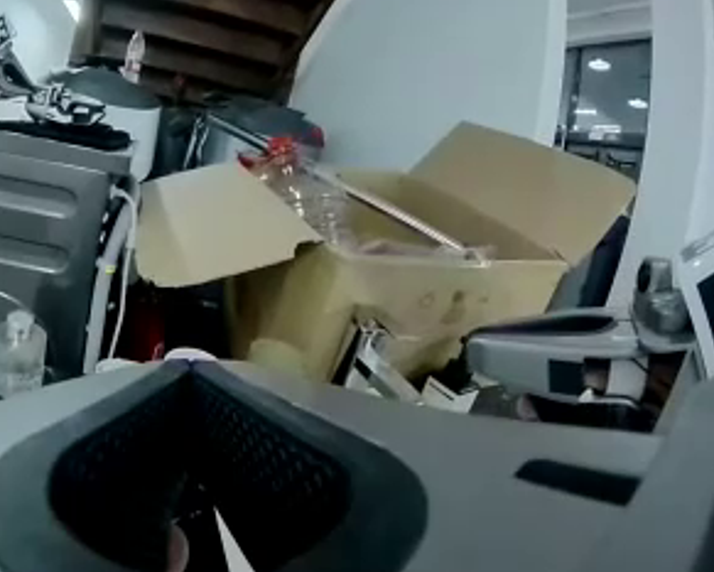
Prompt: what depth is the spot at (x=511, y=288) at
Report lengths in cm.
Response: Maybe 71.5 centimetres.

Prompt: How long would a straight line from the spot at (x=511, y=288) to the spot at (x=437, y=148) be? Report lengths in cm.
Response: I get 63.1 centimetres.

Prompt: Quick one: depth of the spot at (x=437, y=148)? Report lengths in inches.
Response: The camera is 46.4 inches from the spot at (x=437, y=148).

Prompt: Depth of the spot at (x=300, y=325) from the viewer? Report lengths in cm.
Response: Maybe 58.6 centimetres.

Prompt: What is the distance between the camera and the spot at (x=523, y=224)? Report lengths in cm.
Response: The spot at (x=523, y=224) sits about 89.8 centimetres away.

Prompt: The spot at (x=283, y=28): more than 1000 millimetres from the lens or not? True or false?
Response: True

